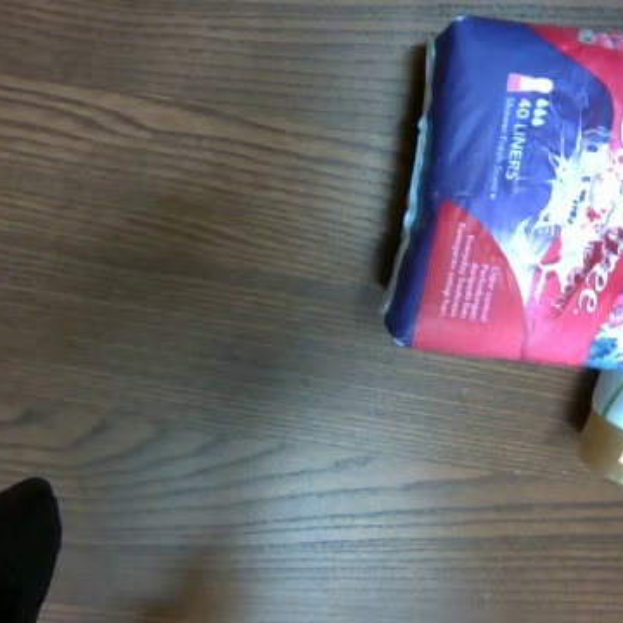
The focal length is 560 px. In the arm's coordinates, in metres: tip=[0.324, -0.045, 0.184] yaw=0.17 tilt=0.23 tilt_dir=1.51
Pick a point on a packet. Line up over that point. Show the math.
Packet: pixel (580, 127)
Going straight down, the gripper lands at: (321, 291)
Gap right in the picture ≈ 0.096 m
Gap up in the picture ≈ 0.075 m
Picture right, in the arm's axes = (cos(yaw), sin(yaw)) = (cos(0.17), sin(0.17)) = (0.986, 0.169)
Picture up, in the arm's axes = (-sin(yaw), cos(yaw)) = (-0.169, 0.986)
Move = gap right × picture right + gap up × picture up = 0.096 × (0.986, 0.169) + 0.075 × (-0.169, 0.986) = (0.082, 0.090) m
Goal = tip + move = (0.324, -0.045) + (0.082, 0.090) = (0.406, 0.045) m
Distance to move = √(0.082² + 0.090²) = 0.122 m
Lined up before moving (within 0.02 m)? 0.122 ≥ 0.02, so no
